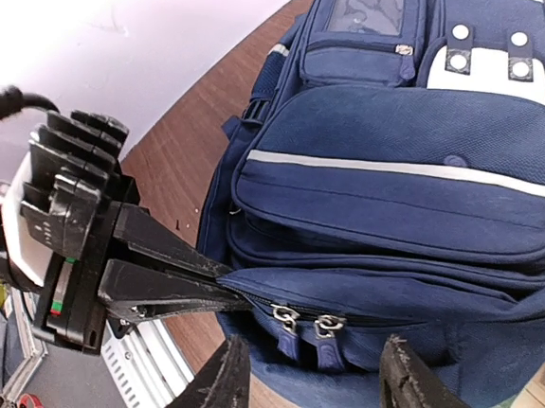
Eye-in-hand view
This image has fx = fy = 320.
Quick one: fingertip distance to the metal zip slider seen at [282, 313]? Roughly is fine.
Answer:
5 centimetres
